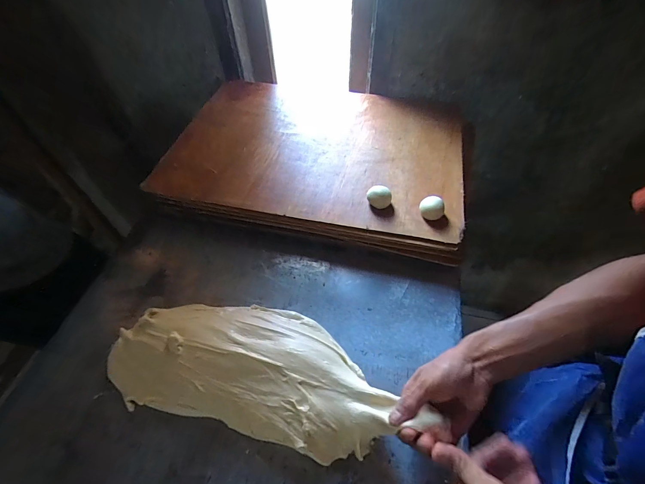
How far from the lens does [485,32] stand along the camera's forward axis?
70.9 cm

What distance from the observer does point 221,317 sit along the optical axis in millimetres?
476

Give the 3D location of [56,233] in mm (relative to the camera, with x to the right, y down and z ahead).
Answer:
(-638, -20, 747)

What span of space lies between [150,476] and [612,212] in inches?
51.81

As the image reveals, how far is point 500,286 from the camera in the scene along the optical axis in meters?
1.33

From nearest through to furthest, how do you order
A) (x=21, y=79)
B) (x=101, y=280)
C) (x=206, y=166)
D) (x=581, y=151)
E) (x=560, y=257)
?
(x=101, y=280) → (x=206, y=166) → (x=581, y=151) → (x=21, y=79) → (x=560, y=257)

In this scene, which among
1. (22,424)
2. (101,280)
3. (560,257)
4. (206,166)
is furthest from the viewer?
(560,257)

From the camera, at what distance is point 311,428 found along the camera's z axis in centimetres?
37.6

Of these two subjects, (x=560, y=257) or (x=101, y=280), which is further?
(x=560, y=257)

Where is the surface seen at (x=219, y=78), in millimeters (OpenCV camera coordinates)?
(-299, -477, 907)

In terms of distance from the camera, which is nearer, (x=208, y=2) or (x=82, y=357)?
(x=82, y=357)

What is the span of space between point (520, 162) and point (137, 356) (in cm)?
102.6

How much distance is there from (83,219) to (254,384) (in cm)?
173.3

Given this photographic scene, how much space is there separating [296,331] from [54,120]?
1220 mm

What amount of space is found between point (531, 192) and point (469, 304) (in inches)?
25.08

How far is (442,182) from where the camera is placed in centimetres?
59.5

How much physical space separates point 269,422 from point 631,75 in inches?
39.77

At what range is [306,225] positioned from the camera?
0.56m

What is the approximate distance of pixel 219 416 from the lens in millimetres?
408

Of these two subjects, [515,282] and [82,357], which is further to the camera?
[515,282]

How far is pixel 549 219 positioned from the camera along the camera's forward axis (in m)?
1.03

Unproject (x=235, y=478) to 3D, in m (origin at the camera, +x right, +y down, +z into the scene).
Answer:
(-0.106, 0.289, 0.381)

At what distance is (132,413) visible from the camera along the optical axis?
1.404 ft
